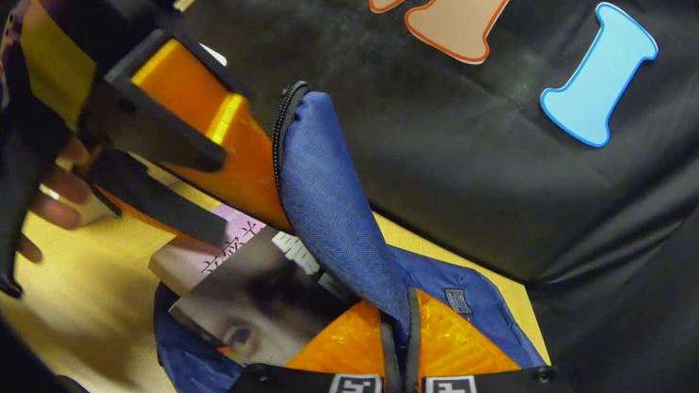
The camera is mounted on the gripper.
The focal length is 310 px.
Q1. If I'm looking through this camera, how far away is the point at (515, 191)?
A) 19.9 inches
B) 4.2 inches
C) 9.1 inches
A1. A) 19.9 inches

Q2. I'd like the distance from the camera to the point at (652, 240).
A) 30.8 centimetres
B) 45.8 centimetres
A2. B) 45.8 centimetres

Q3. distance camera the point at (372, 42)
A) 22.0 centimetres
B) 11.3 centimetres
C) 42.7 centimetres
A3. C) 42.7 centimetres

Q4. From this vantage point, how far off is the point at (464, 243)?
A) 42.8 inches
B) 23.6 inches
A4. B) 23.6 inches

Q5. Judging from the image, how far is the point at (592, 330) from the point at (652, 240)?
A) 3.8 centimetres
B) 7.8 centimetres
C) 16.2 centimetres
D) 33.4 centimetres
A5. D) 33.4 centimetres

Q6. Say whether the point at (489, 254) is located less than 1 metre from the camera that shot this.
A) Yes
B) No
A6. A) Yes

